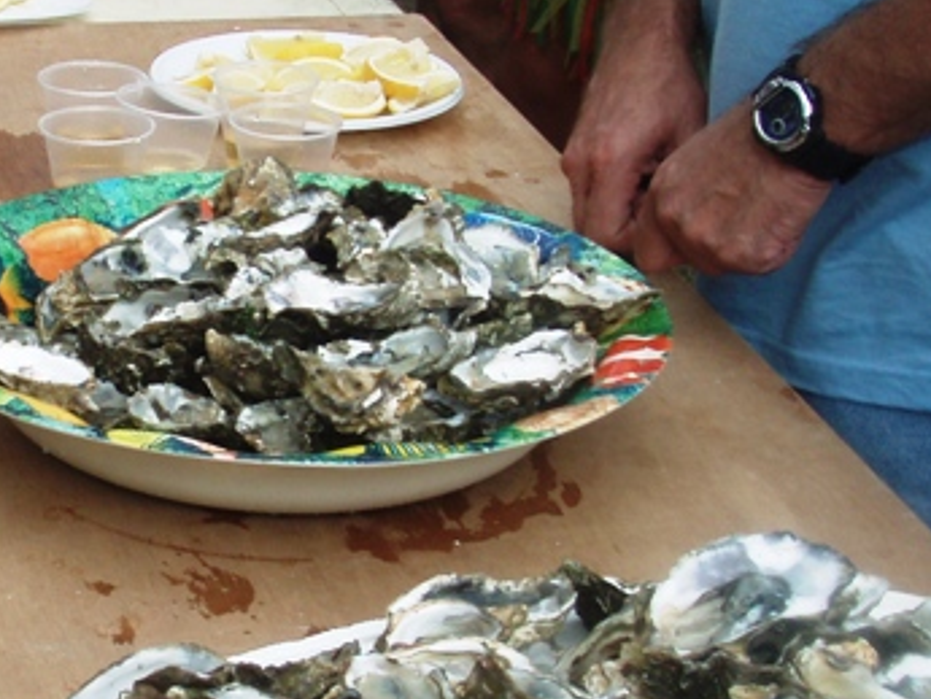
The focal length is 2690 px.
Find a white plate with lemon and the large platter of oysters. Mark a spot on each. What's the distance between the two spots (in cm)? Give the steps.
White plate with lemon: at (317, 74), depth ~ 190.4 cm
Large platter of oysters: at (276, 336), depth ~ 145.4 cm
Offset across the image ~ 21.3 cm
Depth offset = 190.4 - 145.4 = 45.0 cm
Straight-line distance = sqrt(offset across the image**2 + depth offset**2) = sqrt(21.3**2 + 45.0**2) = 49.8 cm
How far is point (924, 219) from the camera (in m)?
1.639
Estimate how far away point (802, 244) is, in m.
1.689
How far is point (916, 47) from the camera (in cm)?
155.9
